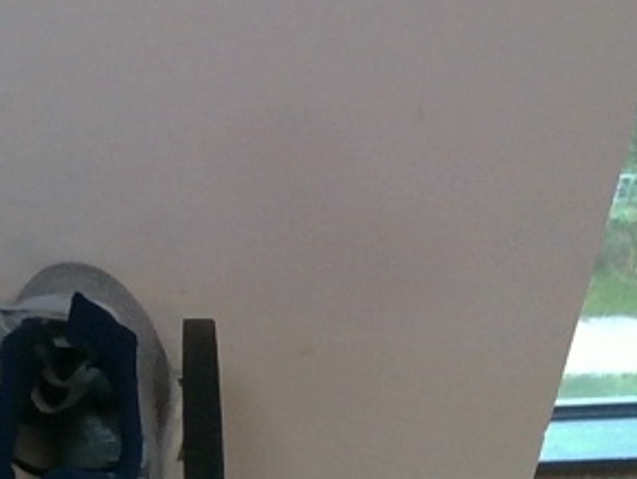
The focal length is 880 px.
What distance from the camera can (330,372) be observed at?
1.898 feet

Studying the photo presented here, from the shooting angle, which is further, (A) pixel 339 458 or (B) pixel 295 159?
(A) pixel 339 458

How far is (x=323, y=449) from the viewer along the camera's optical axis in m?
0.61

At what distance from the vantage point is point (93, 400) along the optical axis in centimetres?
38.8

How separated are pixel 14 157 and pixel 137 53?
89 mm

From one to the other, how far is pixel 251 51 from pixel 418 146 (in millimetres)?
111

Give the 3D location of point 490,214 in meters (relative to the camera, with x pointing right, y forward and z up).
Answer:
(0.101, 0.539, 0.014)

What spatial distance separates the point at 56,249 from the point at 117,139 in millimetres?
78

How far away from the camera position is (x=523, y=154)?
52.4cm

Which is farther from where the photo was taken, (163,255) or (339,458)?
(339,458)

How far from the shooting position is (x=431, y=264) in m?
0.55

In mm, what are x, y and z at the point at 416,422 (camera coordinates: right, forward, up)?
(67, 617, -128)

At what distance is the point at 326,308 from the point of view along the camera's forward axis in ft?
1.81

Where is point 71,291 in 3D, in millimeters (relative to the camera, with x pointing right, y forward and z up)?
(-137, 472, -29)

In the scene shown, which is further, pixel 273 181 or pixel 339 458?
pixel 339 458

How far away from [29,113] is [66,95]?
2.3cm

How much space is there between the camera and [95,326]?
0.40 m

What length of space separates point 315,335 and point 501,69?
0.19m

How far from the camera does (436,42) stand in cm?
47.7

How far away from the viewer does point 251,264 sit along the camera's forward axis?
524 millimetres

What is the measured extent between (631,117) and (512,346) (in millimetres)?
164
